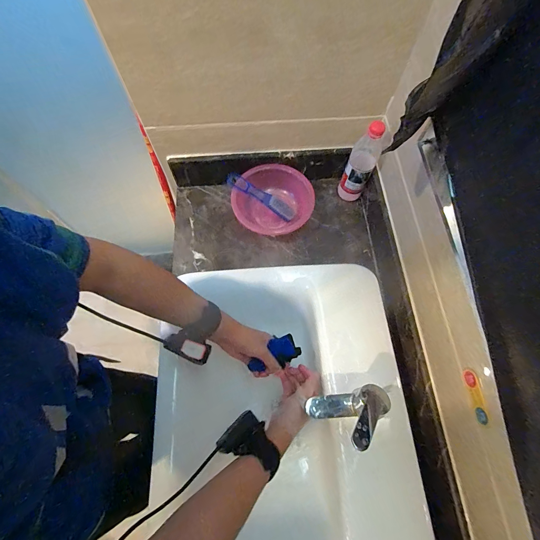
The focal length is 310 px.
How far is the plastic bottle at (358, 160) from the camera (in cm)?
73.0
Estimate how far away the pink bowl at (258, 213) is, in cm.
77.0
